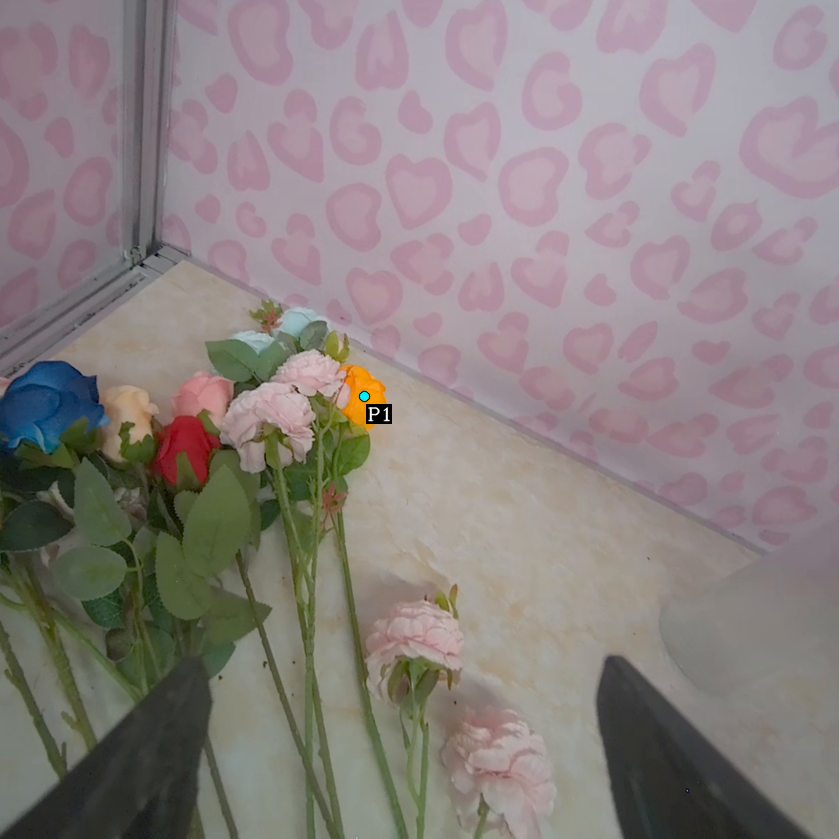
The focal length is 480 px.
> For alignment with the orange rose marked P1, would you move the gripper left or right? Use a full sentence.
To grasp the orange rose marked P1, the jaws have to slide left.
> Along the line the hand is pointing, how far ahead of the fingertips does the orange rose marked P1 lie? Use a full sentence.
The orange rose marked P1 lies ahead of the gripper tips, along the gripper axis, by 38.1cm.
